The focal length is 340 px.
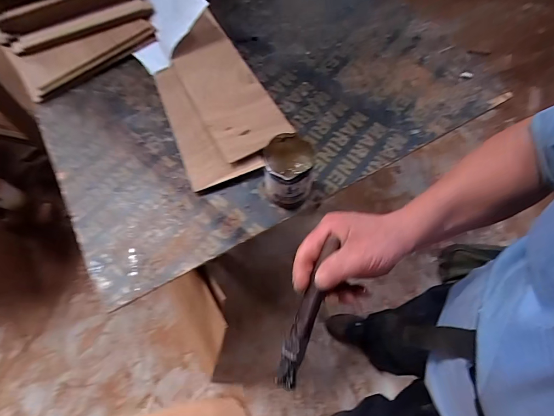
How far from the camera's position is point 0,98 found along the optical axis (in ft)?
3.712

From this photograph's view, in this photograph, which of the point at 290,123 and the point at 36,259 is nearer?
the point at 290,123

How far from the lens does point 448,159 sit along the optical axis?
5.172 feet

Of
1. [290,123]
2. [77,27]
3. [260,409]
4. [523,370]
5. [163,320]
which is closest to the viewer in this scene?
[523,370]

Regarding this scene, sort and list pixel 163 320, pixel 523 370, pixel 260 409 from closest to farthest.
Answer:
pixel 523 370 < pixel 260 409 < pixel 163 320

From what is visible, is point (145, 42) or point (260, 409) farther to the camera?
point (260, 409)

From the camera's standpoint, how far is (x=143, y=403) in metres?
1.129

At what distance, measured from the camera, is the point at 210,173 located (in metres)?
0.633

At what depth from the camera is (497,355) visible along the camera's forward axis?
294 mm

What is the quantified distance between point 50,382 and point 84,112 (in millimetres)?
990

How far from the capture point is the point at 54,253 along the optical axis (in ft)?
4.511

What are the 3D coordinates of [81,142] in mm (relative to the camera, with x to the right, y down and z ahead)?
(-391, -131, 681)

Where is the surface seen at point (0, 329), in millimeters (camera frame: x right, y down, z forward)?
(-1000, 437, 1233)

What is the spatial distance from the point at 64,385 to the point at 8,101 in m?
0.981

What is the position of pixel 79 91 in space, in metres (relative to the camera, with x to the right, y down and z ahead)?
(-0.426, -0.251, 0.735)

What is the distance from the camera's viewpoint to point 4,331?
123.2 cm

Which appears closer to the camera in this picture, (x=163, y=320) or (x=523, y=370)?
(x=523, y=370)

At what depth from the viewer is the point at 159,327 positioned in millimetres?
1243

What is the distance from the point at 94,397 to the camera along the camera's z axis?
1.154 meters

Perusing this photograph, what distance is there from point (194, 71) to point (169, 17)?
0.161m

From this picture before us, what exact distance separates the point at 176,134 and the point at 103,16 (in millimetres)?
352

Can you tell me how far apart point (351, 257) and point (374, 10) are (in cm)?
79.9

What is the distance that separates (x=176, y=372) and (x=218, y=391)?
0.159 m
